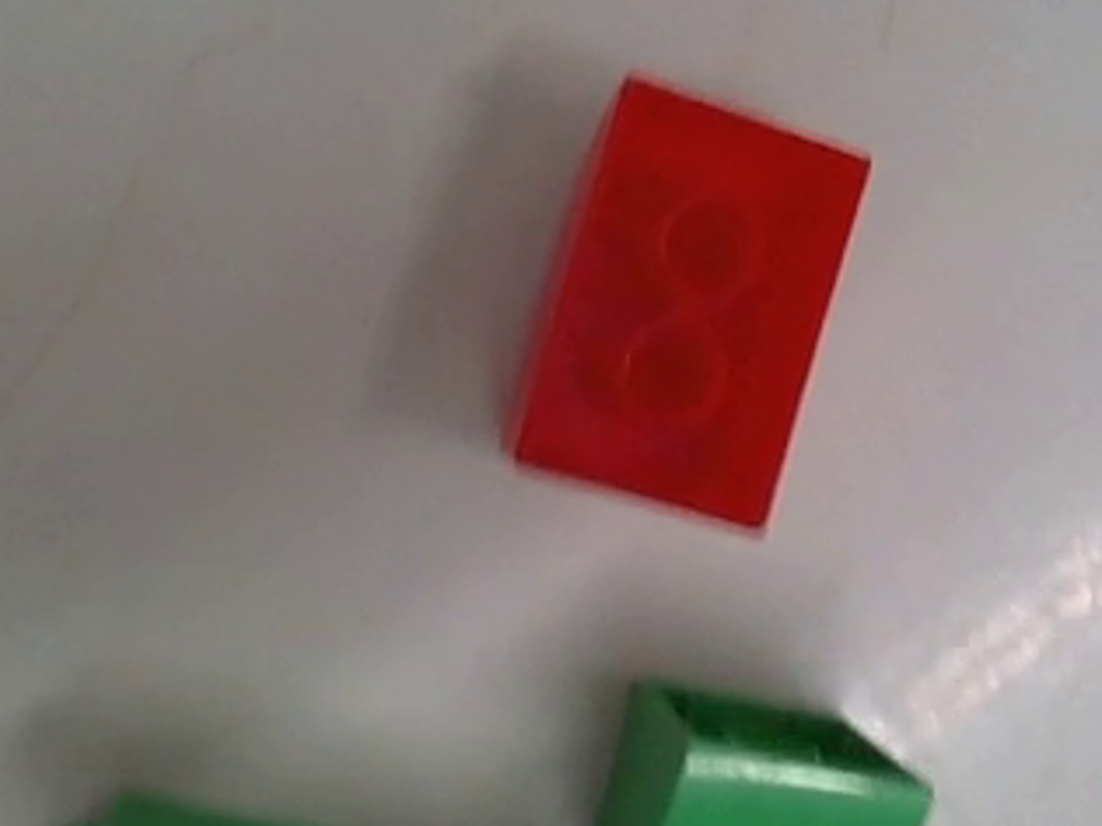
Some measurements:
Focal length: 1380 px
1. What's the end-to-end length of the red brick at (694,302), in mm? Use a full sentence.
The overall length of the red brick at (694,302) works out to 47 mm.
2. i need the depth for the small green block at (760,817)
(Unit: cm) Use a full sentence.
Looking through the camera, the small green block at (760,817) is about 16.0 cm away.
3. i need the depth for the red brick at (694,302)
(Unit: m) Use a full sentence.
The distance between the lens and the red brick at (694,302) is 0.164 m.
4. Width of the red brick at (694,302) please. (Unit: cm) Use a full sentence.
The span of the red brick at (694,302) from edge to edge is 3.2 cm.
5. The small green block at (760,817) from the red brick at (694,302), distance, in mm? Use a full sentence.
Measured in 3D, the distance from the small green block at (760,817) to the red brick at (694,302) is 61 mm.
